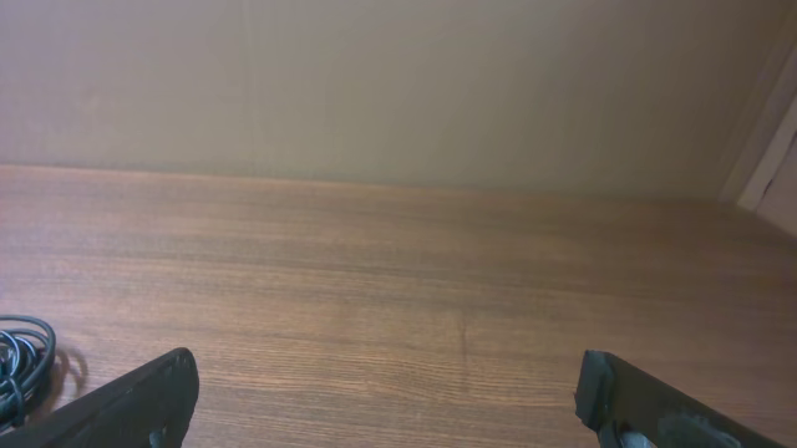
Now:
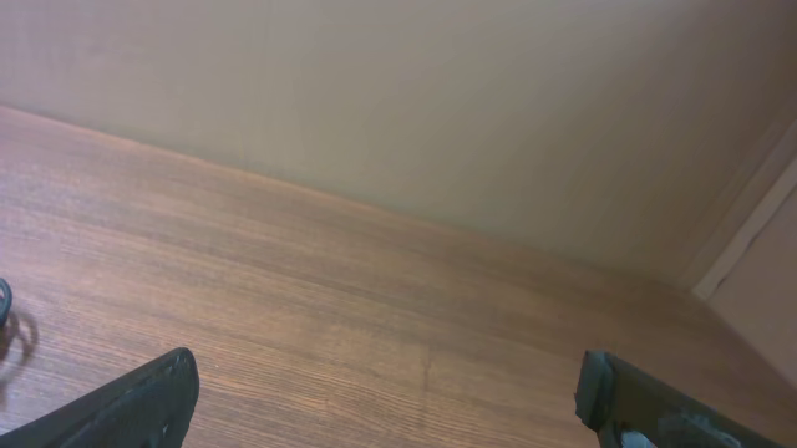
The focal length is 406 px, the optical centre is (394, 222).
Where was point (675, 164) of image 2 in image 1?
[693, 73]
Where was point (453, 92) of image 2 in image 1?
[441, 51]
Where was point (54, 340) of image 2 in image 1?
[102, 369]
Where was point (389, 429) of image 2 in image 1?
[433, 398]
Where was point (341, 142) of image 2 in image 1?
[340, 128]
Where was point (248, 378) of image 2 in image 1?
[287, 373]
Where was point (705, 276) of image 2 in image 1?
[748, 185]
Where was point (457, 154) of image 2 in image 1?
[459, 115]
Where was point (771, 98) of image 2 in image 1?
out of view
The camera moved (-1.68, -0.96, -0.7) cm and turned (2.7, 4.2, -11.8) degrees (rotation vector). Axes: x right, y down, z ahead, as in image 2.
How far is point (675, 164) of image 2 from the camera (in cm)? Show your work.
Same point in image 1: (693, 73)
Lens distortion: small
With the camera's turn undone = (693, 73) rotated by (-2.7, -4.2, 11.8) degrees = (667, 158)
Parallax in x = 667 - 675 = -8 px, too small to triangulate
Depth ~ 59.4 cm
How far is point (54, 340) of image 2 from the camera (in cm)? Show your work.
Same point in image 1: (102, 369)
Lens distortion: small
With the camera's turn undone = (102, 369) rotated by (-2.7, -4.2, 11.8) degrees = (21, 329)
Parallax in x = 21 - 54 = -33 px
Pixels from centre = 21 - 394 = -373 px
Depth = (focal length * move right - pixels from centre * move ahead) / parallax = (406 * (-1.68) - (-373) * (-0.7)) / (-33) = (-682.08 - 261.1) / (-33) = -943.18 / (-33) = 28.6 cm
